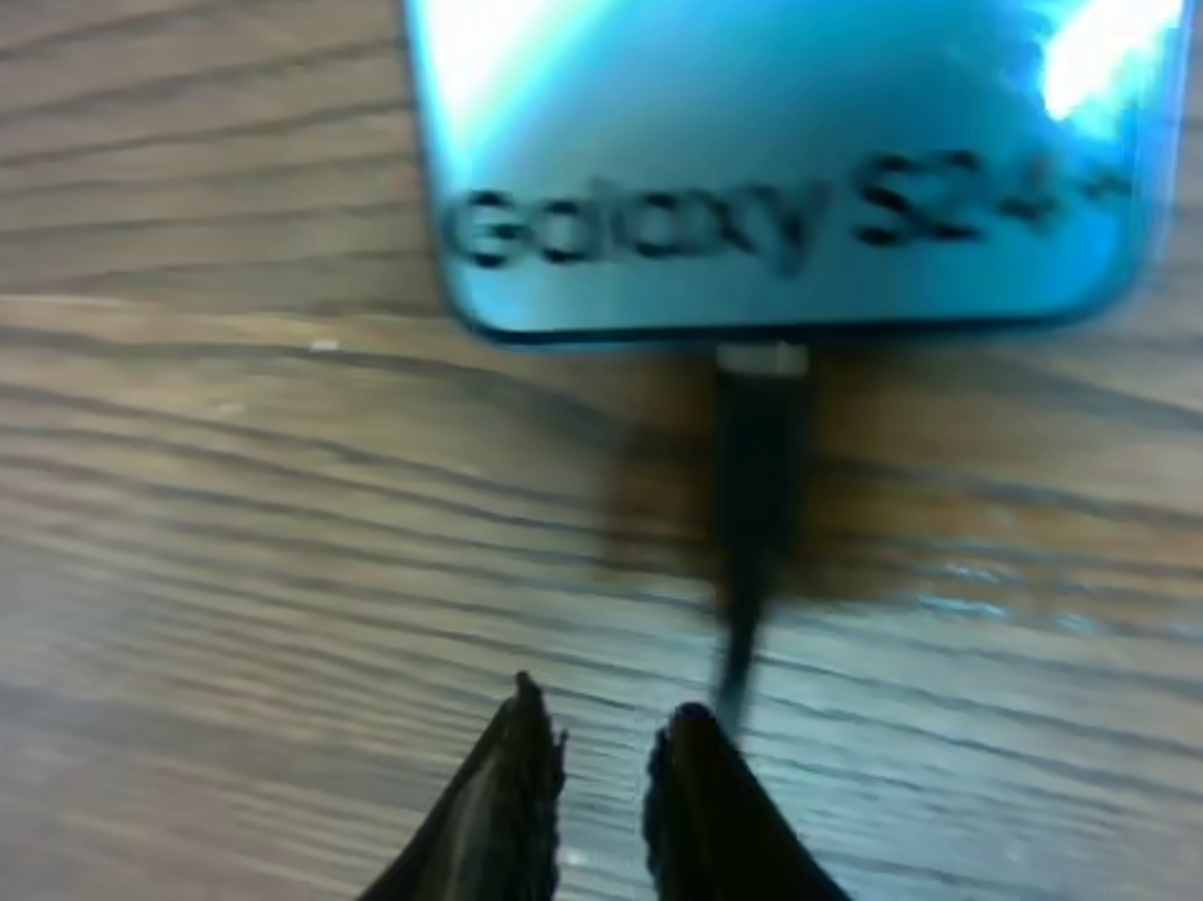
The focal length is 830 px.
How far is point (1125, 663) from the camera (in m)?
0.100
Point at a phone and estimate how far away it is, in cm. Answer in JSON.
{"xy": [744, 163], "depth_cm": 8.6}
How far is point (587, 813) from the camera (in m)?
0.127
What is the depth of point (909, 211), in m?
0.083
